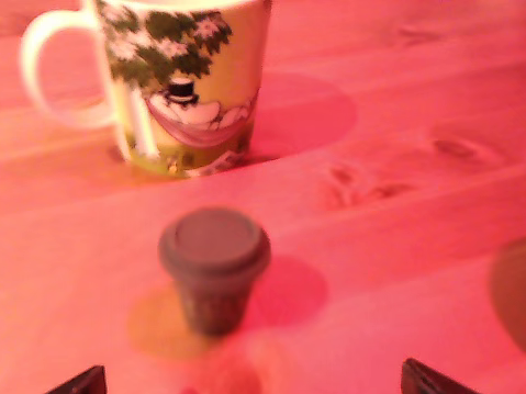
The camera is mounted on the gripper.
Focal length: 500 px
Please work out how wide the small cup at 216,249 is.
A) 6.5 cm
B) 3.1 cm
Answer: B)
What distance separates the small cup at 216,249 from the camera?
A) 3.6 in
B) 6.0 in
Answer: B)
